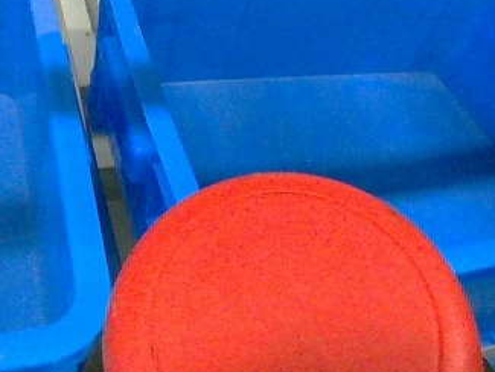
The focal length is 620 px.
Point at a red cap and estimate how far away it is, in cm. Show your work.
Pixel: (291, 336)
Opposite edges: (107, 325), (474, 325)
Size in pixels = 474 - 107 = 367 px
Physical size ≈ 3.8 cm
Depth = focal length · physical size / size in pixels = 620 · 3.8 / 367 = 6.4 cm
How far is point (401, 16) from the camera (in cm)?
63.5
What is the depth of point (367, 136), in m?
0.624
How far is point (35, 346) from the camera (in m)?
0.241
